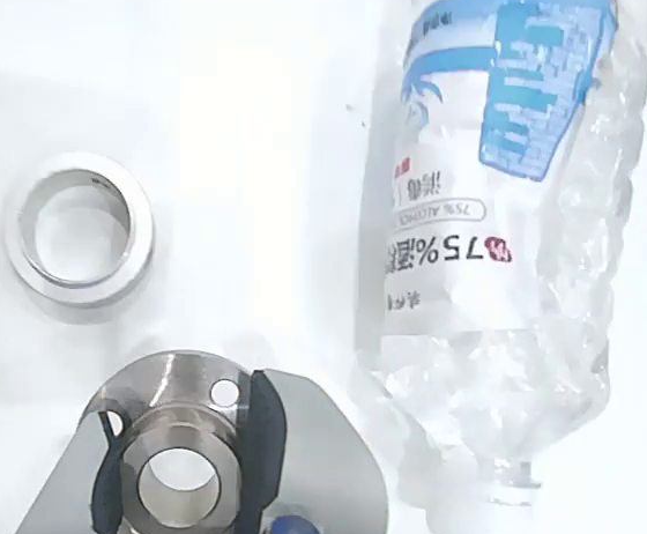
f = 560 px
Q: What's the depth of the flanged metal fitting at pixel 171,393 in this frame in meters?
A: 0.118 metres
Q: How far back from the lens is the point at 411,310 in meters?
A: 0.163 metres
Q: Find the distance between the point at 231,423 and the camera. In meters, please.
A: 0.115 metres
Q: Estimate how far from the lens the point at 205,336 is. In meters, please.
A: 0.192 metres
